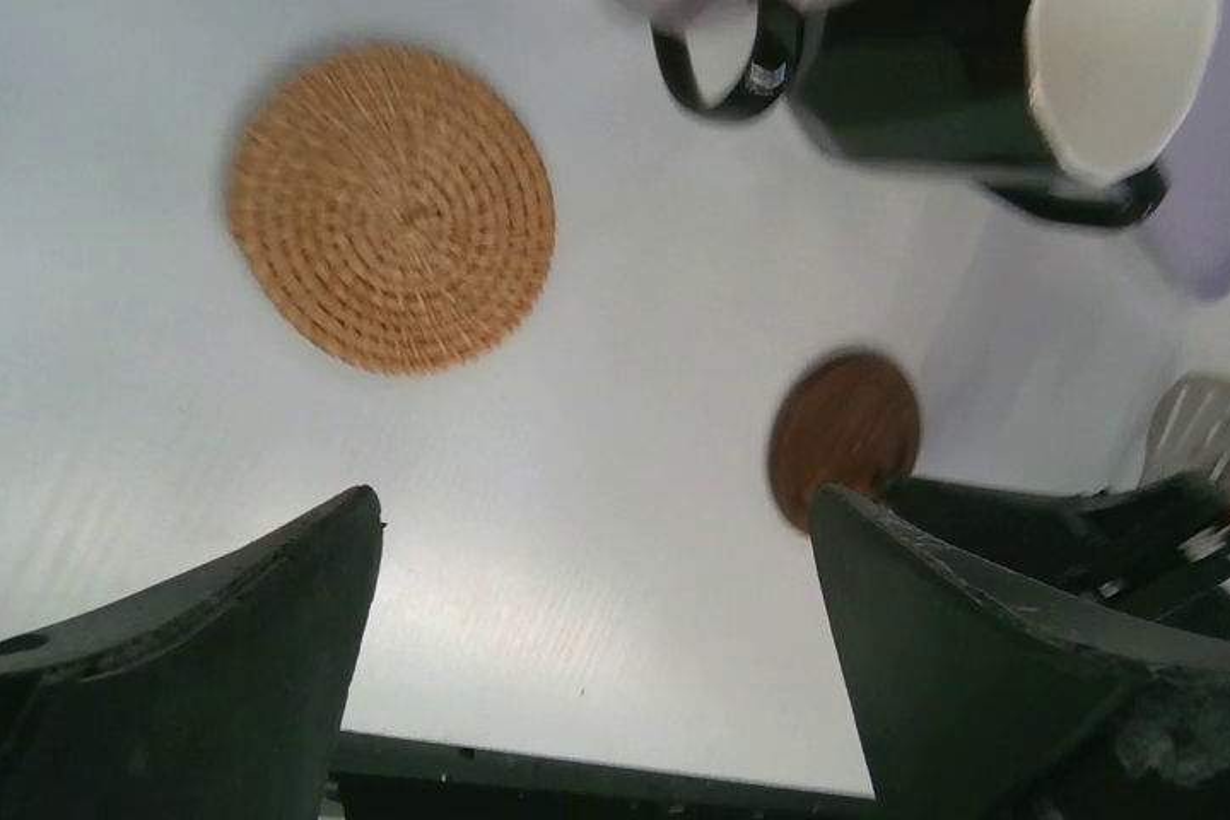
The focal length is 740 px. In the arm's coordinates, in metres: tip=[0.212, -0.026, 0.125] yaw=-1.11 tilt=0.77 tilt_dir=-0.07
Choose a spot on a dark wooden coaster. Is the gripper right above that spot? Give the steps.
Dark wooden coaster: at (848, 419)
Going straight down, the gripper lands at: (446, 390)
Offset right in the image: about 0.185 m
Offset up in the image: about -0.032 m
Image right, in the arm's axes = (cos(yaw), sin(yaw)) = (cos(-1.11), sin(-1.11)) = (0.445, -0.896)
Image up, in the arm's axes = (-sin(yaw), cos(yaw)) = (0.896, 0.445)
Move = offset right * image right + offset up * image up = 0.185 * (0.445, -0.896) + (-0.032) * (0.896, 0.445) = (0.054, -0.180) m
Target = tip + move = (0.212, -0.026) + (0.054, -0.180) = (0.266, -0.206) m
Length of the move = sqrt(0.054^2 + (-0.180)^2) = 0.188 m
Lined up (within 0.02 m)? 0.188 >= 0.02, so no
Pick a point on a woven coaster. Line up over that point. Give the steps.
Woven coaster: at (390, 200)
Going straight down, the gripper lands at: (446, 390)
Offset right in the image: about -0.016 m
Offset up in the image: about 0.063 m
Image right, in the arm's axes = (cos(yaw), sin(yaw)) = (cos(-1.11), sin(-1.11)) = (0.445, -0.896)
Image up, in the arm's axes = (-sin(yaw), cos(yaw)) = (0.896, 0.445)
Move = offset right * image right + offset up * image up = -0.016 * (0.445, -0.896) + 0.063 * (0.896, 0.445) = (0.049, 0.042) m
Target = tip + move = (0.212, -0.026) + (0.049, 0.042) = (0.261, 0.016) m
Length of the move = sqrt(0.049^2 + 0.042^2) = 0.065 m
Lined up to begin with (within 0.02 m)? 0.065 >= 0.02, so no
